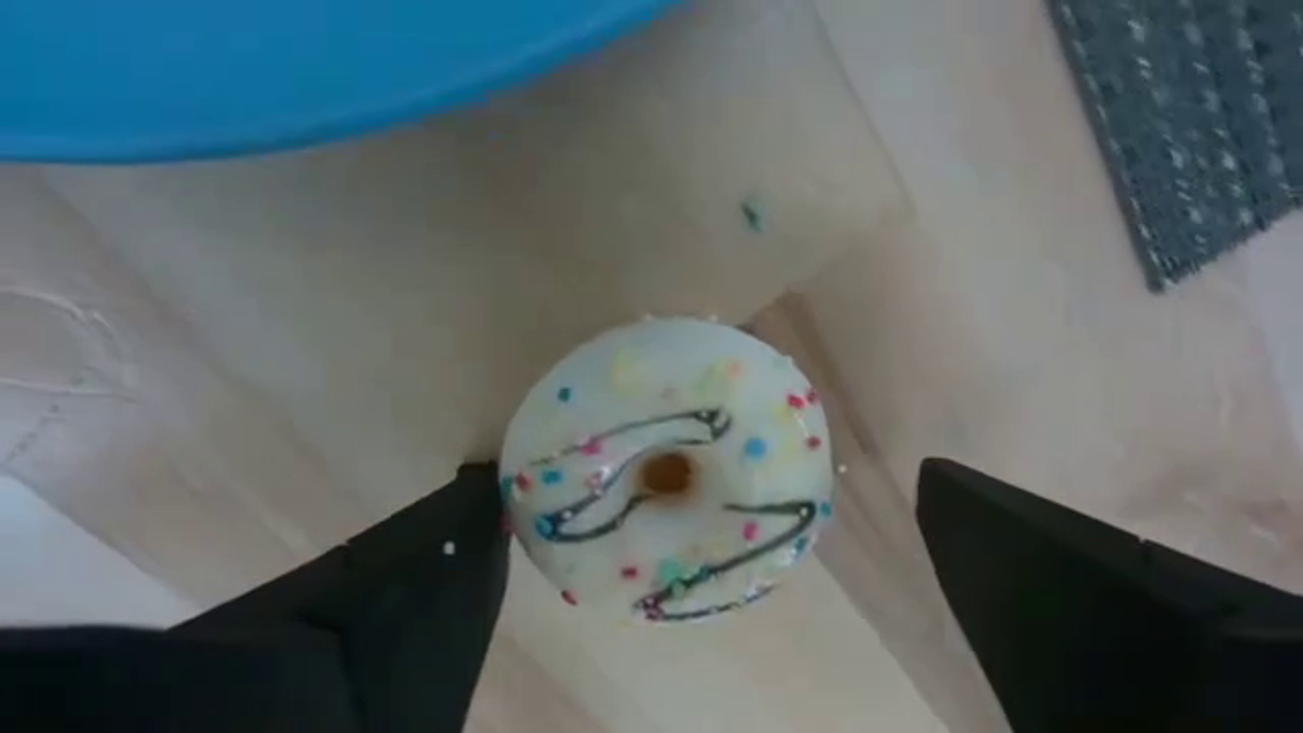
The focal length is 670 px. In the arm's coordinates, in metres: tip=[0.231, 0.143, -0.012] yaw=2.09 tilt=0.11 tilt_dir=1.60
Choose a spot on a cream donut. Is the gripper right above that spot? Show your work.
Cream donut: at (666, 461)
Where the gripper would land: (715, 484)
Gap right in the picture ≈ -0.009 m
Gap up in the picture ≈ 0.010 m
Picture right, in the arm's axes = (cos(yaw), sin(yaw)) = (cos(2.09), sin(2.09)) = (-0.496, 0.868)
Picture up, in the arm's axes = (-sin(yaw), cos(yaw)) = (-0.868, -0.496)
Move = gap right * picture right + gap up * picture up = -0.009 * (-0.496, 0.868) + 0.010 * (-0.868, -0.496) = (-0.004, -0.013) m
New position = tip + move = (0.231, 0.143) + (-0.004, -0.013) = (0.227, 0.130) m
Length of the move = sqrt((-0.004)^2 + (-0.013)^2) = 0.014 m
Lined up (within 0.02 m)? 0.014 < 0.02, so yes
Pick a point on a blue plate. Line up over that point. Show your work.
Blue plate: at (147, 80)
Where the gripper would land: (715, 484)
Gap right in the picture ≈ -0.060 m
Gap up in the picture ≈ 0.060 m
Picture right, in the arm's axes = (cos(yaw), sin(yaw)) = (cos(2.09), sin(2.09)) = (-0.496, 0.868)
Picture up, in the arm's axes = (-sin(yaw), cos(yaw)) = (-0.868, -0.496)
Move = gap right * picture right + gap up * picture up = -0.060 * (-0.496, 0.868) + 0.060 * (-0.868, -0.496) = (-0.022, -0.082) m
New position = tip + move = (0.231, 0.143) + (-0.022, -0.082) = (0.209, 0.061) m
Length of the move = sqrt((-0.022)^2 + (-0.082)^2) = 0.085 m
Already lined up (within 0.02 m)? 0.085 >= 0.02, so no
